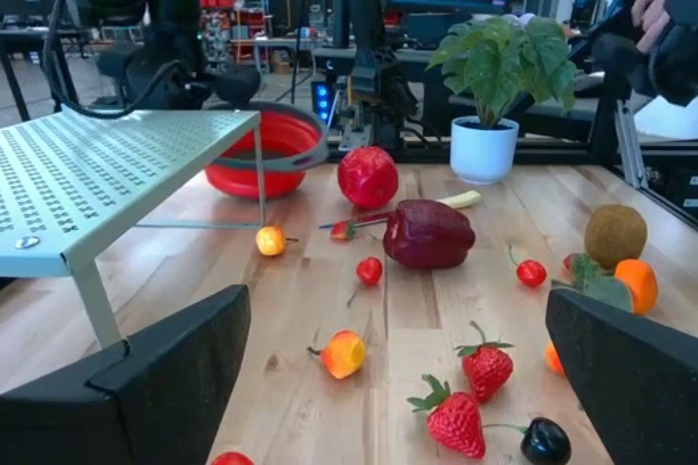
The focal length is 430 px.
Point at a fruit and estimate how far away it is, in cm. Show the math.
Position in the image: (367, 174)
Edge pixels: (368, 146), (368, 207)
Span in the image = 207 - 146 = 61 px
Real span ≈ 7.8 cm
Distance = focal length * real span / span in the image = 430 * 7.8 / 61 = 55.0 cm
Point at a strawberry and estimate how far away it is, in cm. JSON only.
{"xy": [454, 423], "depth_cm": 23.8}
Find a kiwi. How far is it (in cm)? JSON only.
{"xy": [616, 230], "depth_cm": 42.0}
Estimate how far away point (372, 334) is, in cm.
34.6
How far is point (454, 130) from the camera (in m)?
0.670
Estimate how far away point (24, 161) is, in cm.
30.0
